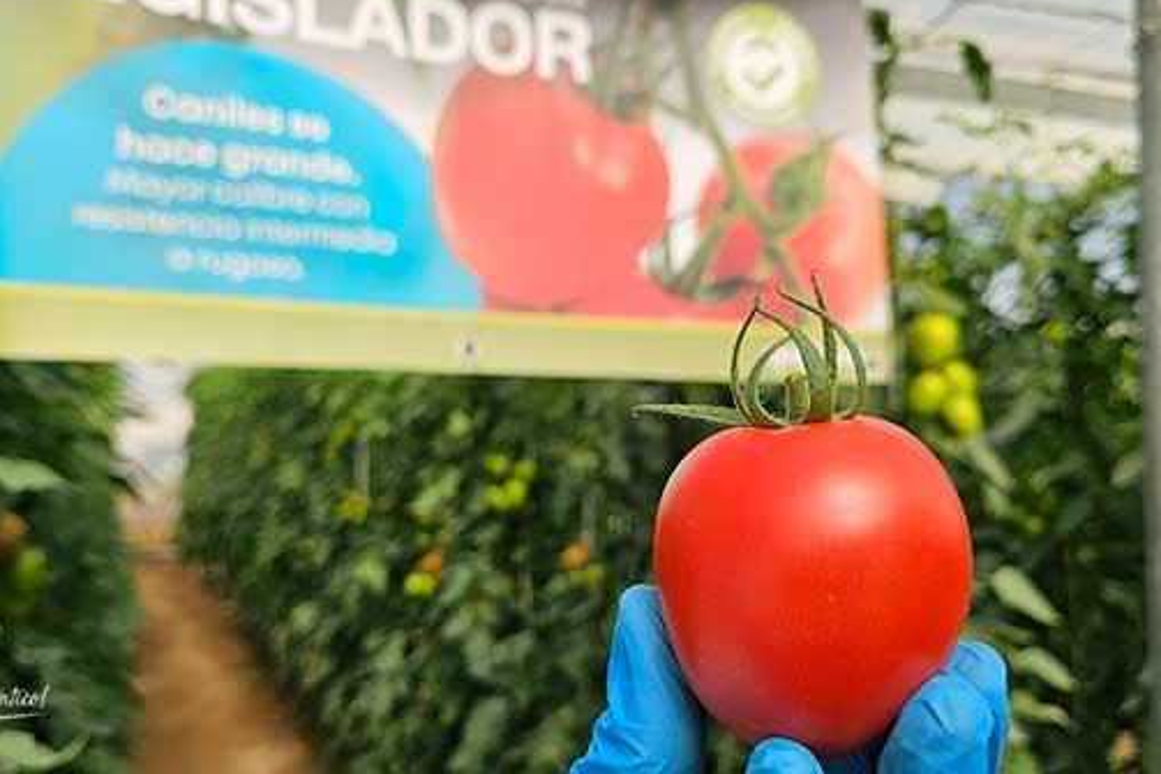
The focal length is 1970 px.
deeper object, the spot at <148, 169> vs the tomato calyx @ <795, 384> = spot at <148, 169>
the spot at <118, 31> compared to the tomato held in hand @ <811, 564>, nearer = tomato held in hand @ <811, 564>
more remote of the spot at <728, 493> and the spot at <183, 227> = spot at <183, 227>
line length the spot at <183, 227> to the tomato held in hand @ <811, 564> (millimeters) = 316
